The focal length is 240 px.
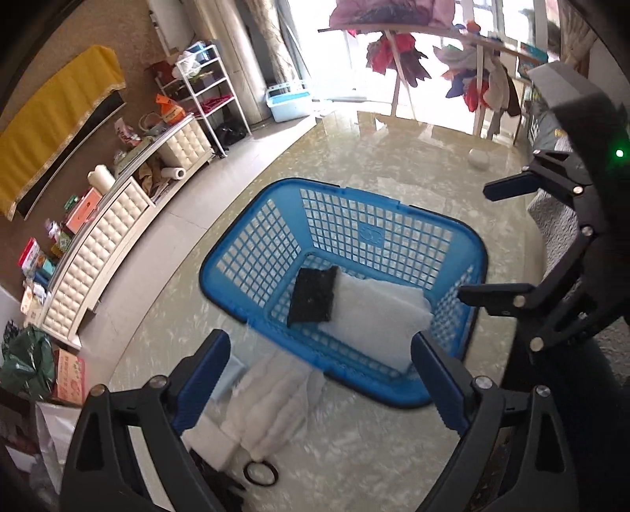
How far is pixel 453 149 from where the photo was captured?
0.455 metres

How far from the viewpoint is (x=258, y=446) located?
244mm

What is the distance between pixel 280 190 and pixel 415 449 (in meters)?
0.365

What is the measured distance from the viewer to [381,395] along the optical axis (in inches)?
5.74

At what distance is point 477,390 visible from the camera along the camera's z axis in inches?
2.38

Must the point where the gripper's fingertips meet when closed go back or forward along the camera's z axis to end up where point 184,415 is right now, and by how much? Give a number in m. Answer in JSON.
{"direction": "back", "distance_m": 0.070}

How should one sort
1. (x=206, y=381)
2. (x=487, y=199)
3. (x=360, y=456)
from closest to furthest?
(x=206, y=381)
(x=360, y=456)
(x=487, y=199)

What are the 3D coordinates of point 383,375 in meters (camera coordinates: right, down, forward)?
(0.076, 0.130, 0.256)

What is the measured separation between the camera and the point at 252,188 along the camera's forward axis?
510 mm

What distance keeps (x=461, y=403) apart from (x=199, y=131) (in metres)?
1.787

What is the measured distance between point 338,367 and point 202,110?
5.510 ft

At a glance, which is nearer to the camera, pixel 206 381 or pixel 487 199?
pixel 206 381

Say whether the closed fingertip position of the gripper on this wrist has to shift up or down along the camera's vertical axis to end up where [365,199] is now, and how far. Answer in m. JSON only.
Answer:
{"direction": "up", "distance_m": 0.104}

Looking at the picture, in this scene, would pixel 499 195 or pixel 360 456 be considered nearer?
pixel 499 195

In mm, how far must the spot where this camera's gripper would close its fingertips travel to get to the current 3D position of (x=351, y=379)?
59

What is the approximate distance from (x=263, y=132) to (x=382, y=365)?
1.788m

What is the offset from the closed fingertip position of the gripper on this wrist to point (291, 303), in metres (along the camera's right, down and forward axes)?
(-0.038, 0.019, 0.199)

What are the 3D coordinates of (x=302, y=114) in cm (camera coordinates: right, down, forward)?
(-12.2, -114.2, 157.3)

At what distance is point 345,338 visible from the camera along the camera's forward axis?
27.2cm

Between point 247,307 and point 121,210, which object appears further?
point 121,210

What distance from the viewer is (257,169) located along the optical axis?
1.315 meters

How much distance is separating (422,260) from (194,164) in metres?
1.636

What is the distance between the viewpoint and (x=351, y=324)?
26.8 centimetres

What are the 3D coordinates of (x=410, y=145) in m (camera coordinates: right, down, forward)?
(0.216, -0.282, 0.487)

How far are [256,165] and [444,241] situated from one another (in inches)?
53.38

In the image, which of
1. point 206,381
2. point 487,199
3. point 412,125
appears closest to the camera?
point 206,381

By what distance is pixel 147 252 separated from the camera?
115.0 centimetres
